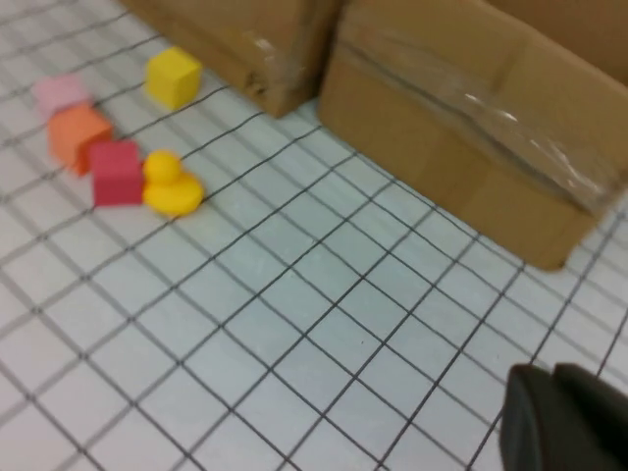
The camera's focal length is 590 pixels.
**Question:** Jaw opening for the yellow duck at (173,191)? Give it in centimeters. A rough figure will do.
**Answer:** 5 centimeters

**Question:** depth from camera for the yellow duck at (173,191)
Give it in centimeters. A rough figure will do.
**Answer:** 47 centimeters

